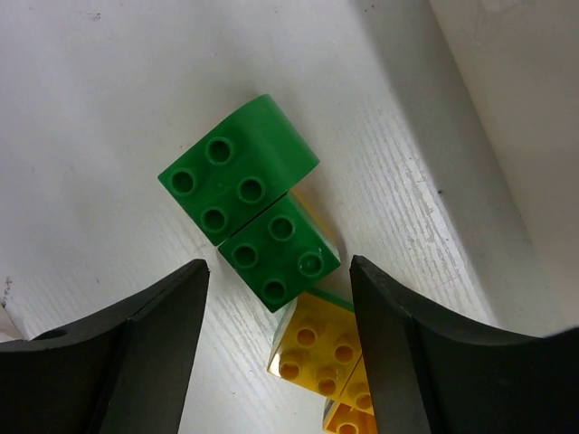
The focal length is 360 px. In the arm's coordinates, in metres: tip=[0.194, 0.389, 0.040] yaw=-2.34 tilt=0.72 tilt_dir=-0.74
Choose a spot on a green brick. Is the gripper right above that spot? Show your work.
Green brick: pixel (254, 155)
Where the gripper would land: (278, 265)
Gap right in the image ~ -0.005 m
Gap up in the image ~ 0.045 m
Image right, in the arm's axes = (cos(yaw), sin(yaw)) = (cos(-2.34), sin(-2.34)) = (-0.696, -0.718)
Image up, in the arm's axes = (-sin(yaw), cos(yaw)) = (0.718, -0.696)
Move = gap right * image right + gap up * image up = -0.005 * (-0.696, -0.718) + 0.045 * (0.718, -0.696) = (0.036, -0.028) m
New position = tip + move = (0.194, 0.389) + (0.036, -0.028) = (0.230, 0.361) m
Length of the move = sqrt(0.036**2 + (-0.028)**2) = 0.046 m
Lined up (within 0.02 m)? 0.046 >= 0.02, so no
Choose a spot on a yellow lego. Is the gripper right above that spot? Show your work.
Yellow lego: pixel (317, 352)
Where the gripper would land: (278, 265)
Gap right in the image ~ 0.016 m
Gap up in the image ~ -0.032 m
Image right, in the arm's axes = (cos(yaw), sin(yaw)) = (cos(-2.34), sin(-2.34)) = (-0.696, -0.718)
Image up, in the arm's axes = (-sin(yaw), cos(yaw)) = (0.718, -0.696)
Move = gap right * image right + gap up * image up = 0.016 * (-0.696, -0.718) + (-0.032) * (0.718, -0.696) = (-0.034, 0.011) m
New position = tip + move = (0.194, 0.389) + (-0.034, 0.011) = (0.160, 0.400) m
Length of the move = sqrt((-0.034)**2 + 0.011**2) = 0.036 m
Lined up (within 0.02 m)? 0.036 >= 0.02, so no
